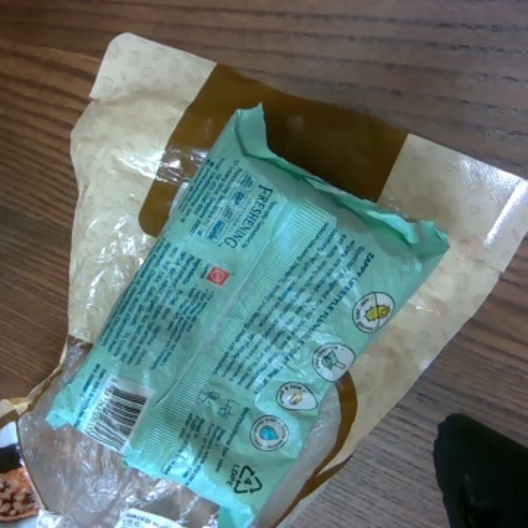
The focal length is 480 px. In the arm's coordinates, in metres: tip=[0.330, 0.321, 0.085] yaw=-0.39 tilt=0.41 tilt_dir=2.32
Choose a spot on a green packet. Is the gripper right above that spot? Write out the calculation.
Green packet: pixel (282, 270)
Going straight down, the gripper lands at: (273, 335)
Gap right in the image ≈ 0.001 m
Gap up in the image ≈ 0.020 m
Image right, in the arm's axes = (cos(yaw), sin(yaw)) = (cos(-0.39), sin(-0.39)) = (0.925, -0.380)
Image up, in the arm's axes = (-sin(yaw), cos(yaw)) = (0.380, 0.925)
Move = gap right × image right + gap up × image up = 0.001 × (0.925, -0.380) + 0.020 × (0.380, 0.925) = (0.009, 0.018) m
New position = tip + move = (0.330, 0.321) + (0.009, 0.018) = (0.339, 0.339) m
Distance to move = √(0.009² + 0.018²) = 0.02012 m
Lined up (within 0.02 m)? 0.02012 ≥ 0.02, so no
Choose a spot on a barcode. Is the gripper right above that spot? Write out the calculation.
Barcode: pixel (116, 415)
Going straight down, the gripper lands at: (273, 335)
Gap right in the image ≈ -0.046 m
Gap up in the image ≈ -0.028 m
Image right, in the arm's axes = (cos(yaw), sin(yaw)) = (cos(-0.39), sin(-0.39)) = (0.925, -0.380)
Image up, in the arm's axes = (-sin(yaw), cos(yaw)) = (0.380, 0.925)
Move = gap right × image right + gap up × image up = -0.046 × (0.925, -0.380) + (-0.028) × (0.380, 0.925) = (-0.053, -0.008) m
New position = tip + move = (0.330, 0.321) + (-0.053, -0.008) = (0.277, 0.313) m
Distance to move = √((-0.053)² + (-0.008)²) = 0.054 m
Lined up (within 0.02 m)? 0.054 ≥ 0.02, so no
